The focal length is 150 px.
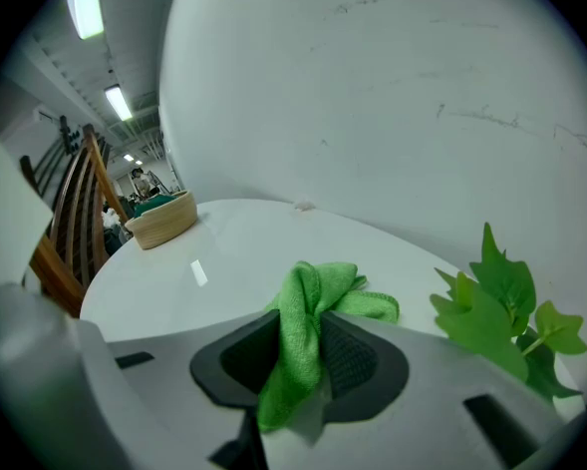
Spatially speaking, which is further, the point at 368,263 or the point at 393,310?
the point at 368,263

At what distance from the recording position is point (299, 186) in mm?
299

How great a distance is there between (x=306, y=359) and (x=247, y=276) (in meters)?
0.126

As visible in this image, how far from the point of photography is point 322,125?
0.195 m

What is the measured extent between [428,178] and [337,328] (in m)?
0.184

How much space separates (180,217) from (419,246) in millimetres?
493

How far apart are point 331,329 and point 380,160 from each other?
196mm

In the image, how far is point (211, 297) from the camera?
165mm

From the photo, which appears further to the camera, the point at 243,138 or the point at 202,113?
the point at 202,113

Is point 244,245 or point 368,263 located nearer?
point 368,263

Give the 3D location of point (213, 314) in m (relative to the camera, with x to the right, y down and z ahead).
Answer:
(-0.090, 0.089, 0.145)

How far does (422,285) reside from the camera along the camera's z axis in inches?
4.76

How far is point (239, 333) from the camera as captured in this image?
2.62 inches

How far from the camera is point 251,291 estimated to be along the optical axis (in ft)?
0.539

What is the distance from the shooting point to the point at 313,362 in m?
0.081

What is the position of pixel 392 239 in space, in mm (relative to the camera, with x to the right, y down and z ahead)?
(137, 7, 185)

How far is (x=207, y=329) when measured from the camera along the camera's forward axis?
65 millimetres

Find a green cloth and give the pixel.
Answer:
(307, 320)
